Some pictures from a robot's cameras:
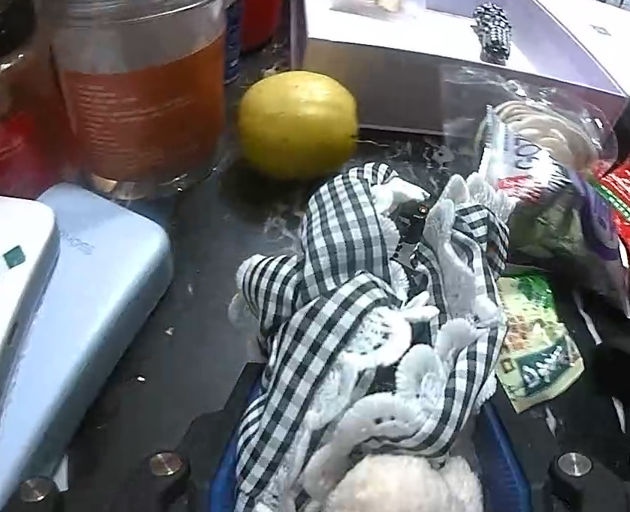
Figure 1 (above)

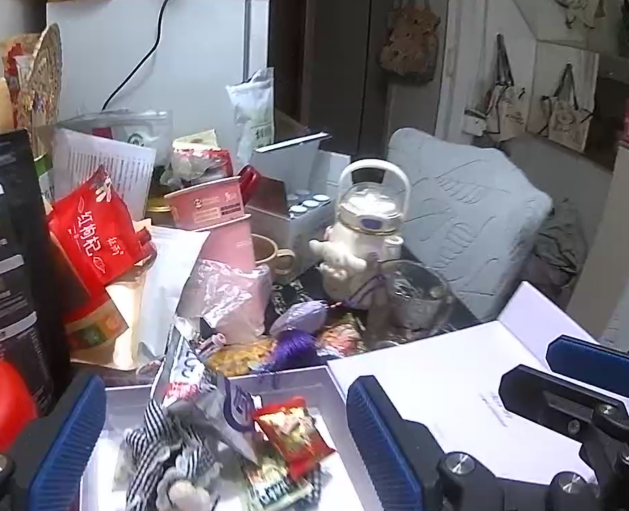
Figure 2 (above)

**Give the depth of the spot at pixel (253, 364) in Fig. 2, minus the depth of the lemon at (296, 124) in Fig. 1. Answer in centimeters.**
17.0 cm.

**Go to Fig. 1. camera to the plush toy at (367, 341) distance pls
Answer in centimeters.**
7.6 cm.

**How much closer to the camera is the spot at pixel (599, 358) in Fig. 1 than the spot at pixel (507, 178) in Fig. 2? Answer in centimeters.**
49.6 cm.

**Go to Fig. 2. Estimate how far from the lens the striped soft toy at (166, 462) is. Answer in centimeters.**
25.1 cm.

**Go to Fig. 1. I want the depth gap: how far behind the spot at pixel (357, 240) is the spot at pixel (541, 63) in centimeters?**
25.8 cm.

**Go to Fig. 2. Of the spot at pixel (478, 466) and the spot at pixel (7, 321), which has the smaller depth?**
The spot at pixel (478, 466).

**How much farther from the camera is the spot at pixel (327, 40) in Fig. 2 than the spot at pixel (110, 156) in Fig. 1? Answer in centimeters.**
316.8 cm.

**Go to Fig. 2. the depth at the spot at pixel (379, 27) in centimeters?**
278.6 cm.

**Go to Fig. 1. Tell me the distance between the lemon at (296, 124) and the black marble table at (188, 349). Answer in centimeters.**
10.6 cm.

